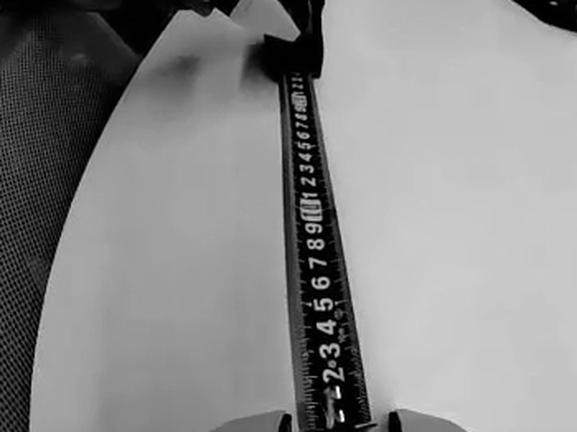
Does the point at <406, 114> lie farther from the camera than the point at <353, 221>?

yes

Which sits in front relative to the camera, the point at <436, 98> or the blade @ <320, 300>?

The closer one is the blade @ <320, 300>.

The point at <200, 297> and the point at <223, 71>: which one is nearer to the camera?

Looks like the point at <200, 297>.

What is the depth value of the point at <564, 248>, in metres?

Approximately 0.147 m.

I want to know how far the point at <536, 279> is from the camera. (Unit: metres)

Somewhere near 0.140 m.

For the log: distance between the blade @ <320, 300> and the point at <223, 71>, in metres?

Roughly 0.228 m in a straight line.

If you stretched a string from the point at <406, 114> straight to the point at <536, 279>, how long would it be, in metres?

roughly 0.137 m

